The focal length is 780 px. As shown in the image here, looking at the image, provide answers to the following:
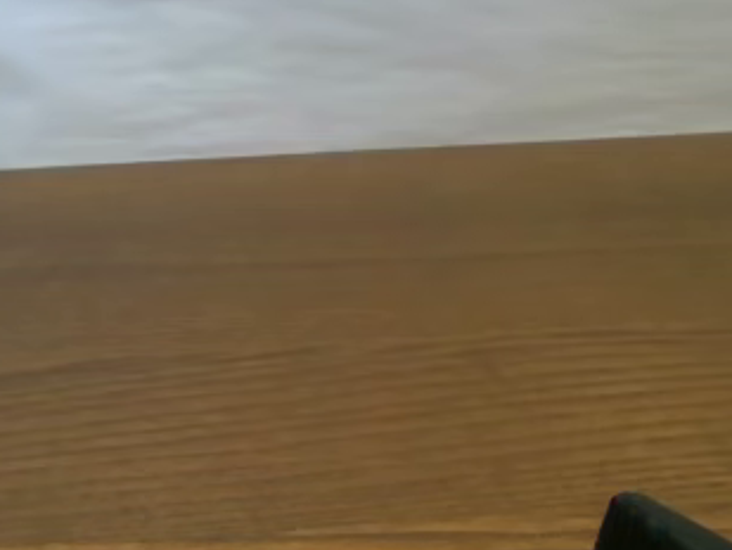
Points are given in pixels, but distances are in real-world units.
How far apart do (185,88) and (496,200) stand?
0.25m

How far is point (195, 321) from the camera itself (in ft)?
1.42

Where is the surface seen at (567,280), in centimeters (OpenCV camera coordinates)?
(11.6, 0.4, 49.5)

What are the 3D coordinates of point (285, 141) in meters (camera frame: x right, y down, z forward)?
(-0.068, -0.109, 0.637)

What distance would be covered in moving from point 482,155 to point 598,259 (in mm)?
171

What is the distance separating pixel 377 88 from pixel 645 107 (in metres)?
0.22

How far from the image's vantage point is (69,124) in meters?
0.59

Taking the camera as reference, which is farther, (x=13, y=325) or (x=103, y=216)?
(x=103, y=216)

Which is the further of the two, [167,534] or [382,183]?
[382,183]

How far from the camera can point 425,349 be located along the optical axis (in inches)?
16.66

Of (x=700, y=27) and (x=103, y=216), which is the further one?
(x=700, y=27)

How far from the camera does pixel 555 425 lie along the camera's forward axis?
38.1cm

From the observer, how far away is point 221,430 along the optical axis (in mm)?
358

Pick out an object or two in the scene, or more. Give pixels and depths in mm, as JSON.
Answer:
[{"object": "white wall", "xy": [411, 5], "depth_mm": 601}]

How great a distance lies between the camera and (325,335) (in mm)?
430

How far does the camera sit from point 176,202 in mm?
558

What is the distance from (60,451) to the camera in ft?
1.10

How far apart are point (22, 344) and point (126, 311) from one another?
0.205 feet
